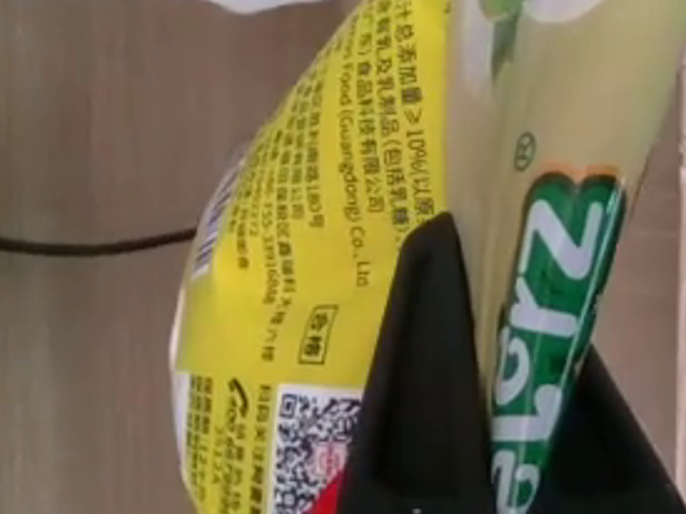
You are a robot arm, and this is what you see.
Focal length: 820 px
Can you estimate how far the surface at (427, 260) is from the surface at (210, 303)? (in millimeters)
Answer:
roughly 45 millimetres
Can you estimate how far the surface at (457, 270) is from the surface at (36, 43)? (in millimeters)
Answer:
roughly 278 millimetres
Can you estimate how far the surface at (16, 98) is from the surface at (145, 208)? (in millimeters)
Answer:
roughly 74 millimetres
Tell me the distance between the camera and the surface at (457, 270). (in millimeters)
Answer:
roughly 98 millimetres
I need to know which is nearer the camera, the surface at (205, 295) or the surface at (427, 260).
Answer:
the surface at (427, 260)
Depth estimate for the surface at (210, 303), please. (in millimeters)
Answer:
roughly 132 millimetres
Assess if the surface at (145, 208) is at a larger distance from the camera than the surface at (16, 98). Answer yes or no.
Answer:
yes
